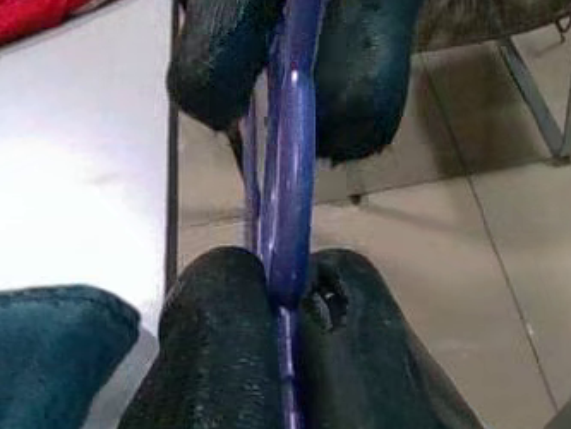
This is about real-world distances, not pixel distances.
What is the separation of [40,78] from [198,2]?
383 millimetres

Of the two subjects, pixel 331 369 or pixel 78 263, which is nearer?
pixel 331 369

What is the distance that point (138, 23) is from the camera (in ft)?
1.613

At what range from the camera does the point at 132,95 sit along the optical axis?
436 millimetres

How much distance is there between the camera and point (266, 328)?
0.243ft

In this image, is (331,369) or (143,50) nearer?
(331,369)

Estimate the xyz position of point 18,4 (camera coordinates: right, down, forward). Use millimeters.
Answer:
(-202, -159, 516)

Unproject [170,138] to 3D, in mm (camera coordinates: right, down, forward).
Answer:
(-66, -44, 403)

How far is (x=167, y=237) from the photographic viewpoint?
0.350 metres

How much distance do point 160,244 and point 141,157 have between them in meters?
0.070

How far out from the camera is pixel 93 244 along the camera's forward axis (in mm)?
356

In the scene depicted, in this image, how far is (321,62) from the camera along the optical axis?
4.66 inches

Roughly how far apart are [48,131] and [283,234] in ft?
1.250

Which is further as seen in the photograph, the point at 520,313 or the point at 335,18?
the point at 520,313

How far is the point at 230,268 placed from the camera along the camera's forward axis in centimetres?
8.4

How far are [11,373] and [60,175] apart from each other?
0.505ft

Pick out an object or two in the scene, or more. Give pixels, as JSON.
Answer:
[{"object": "hanger", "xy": [288, 157]}]

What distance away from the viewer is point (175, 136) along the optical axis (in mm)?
411
